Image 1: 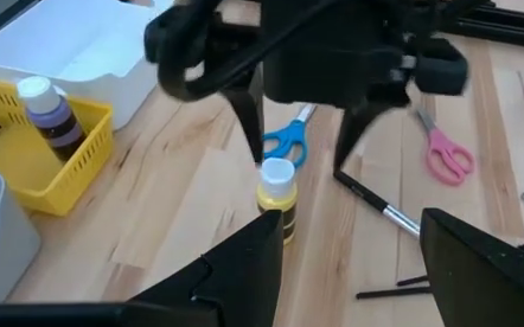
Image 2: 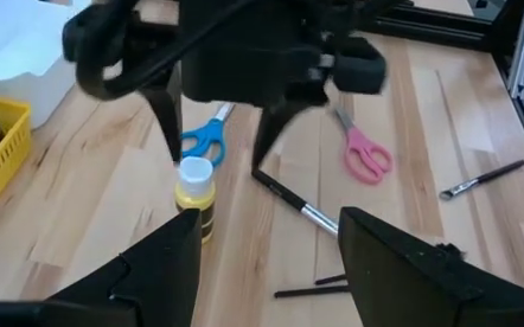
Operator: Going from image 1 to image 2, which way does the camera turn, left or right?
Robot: Right
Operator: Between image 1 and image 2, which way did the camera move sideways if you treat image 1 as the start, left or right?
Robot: Right
